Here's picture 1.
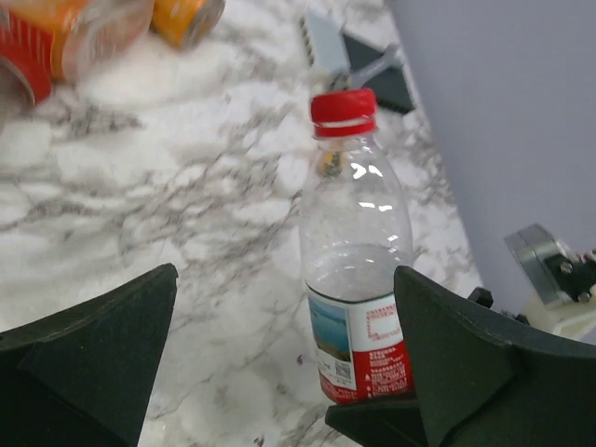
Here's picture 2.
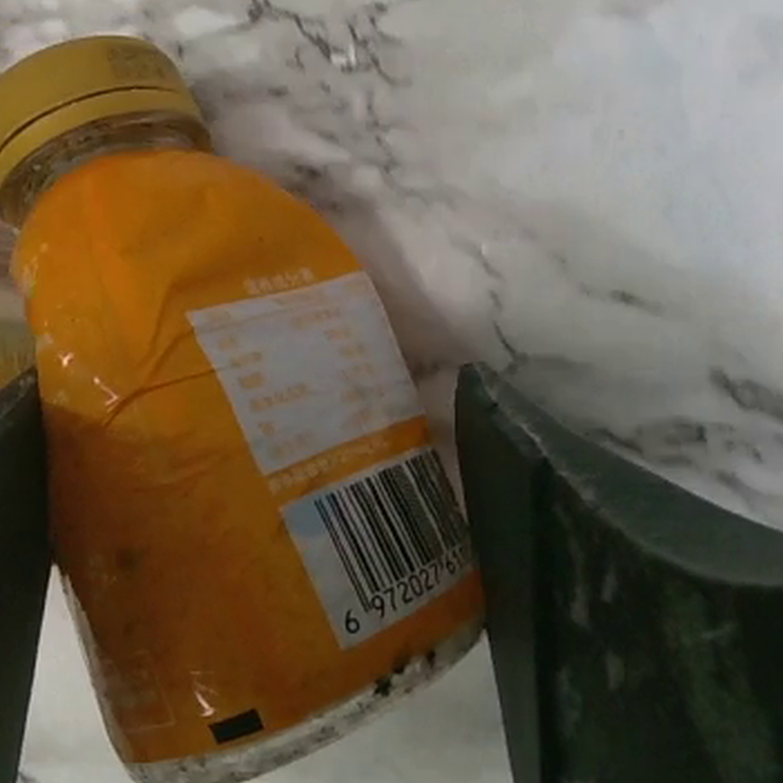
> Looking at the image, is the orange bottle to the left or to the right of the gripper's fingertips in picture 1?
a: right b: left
b
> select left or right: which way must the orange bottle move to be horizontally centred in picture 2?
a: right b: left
a
